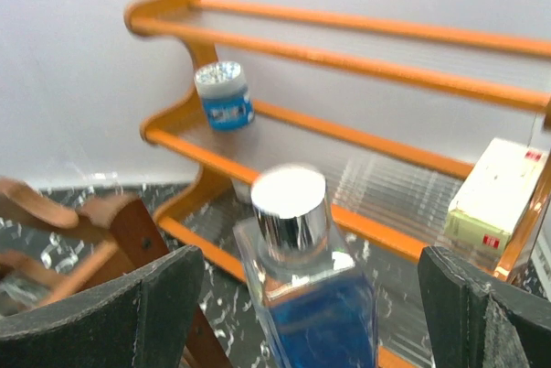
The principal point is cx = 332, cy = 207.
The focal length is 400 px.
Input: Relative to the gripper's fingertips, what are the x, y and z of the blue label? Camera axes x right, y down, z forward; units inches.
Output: (-5.1, -5.6, 14.4)
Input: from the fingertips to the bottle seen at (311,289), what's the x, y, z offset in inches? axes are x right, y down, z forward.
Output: (-0.1, 0.8, 1.5)
